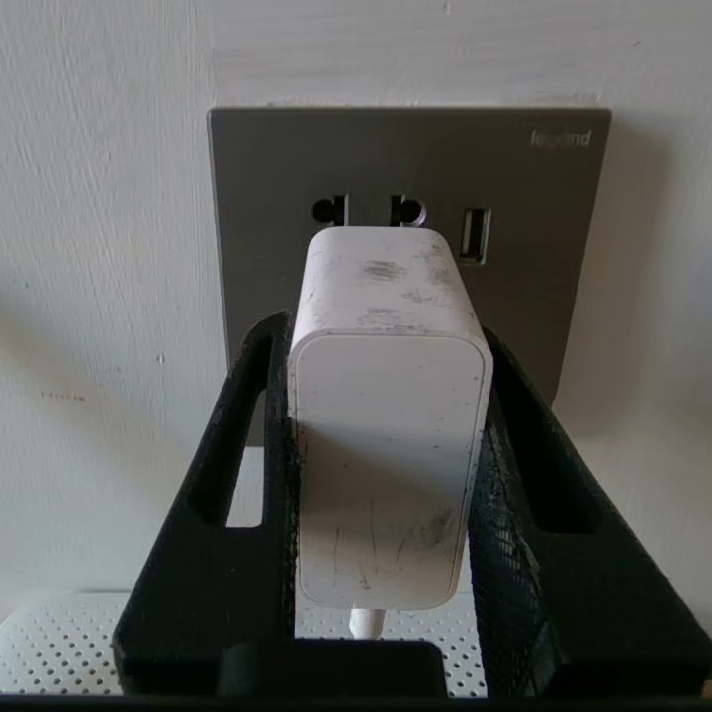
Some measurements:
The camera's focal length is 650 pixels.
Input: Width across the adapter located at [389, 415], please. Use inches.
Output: 1.1 inches
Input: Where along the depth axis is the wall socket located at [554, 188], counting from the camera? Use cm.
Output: It's about 13.9 centimetres away.
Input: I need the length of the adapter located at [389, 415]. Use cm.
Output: around 6.8 centimetres
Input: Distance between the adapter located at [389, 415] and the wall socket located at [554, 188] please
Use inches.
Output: Around 3.0 inches.
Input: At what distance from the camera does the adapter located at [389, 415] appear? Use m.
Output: That's 0.092 metres.
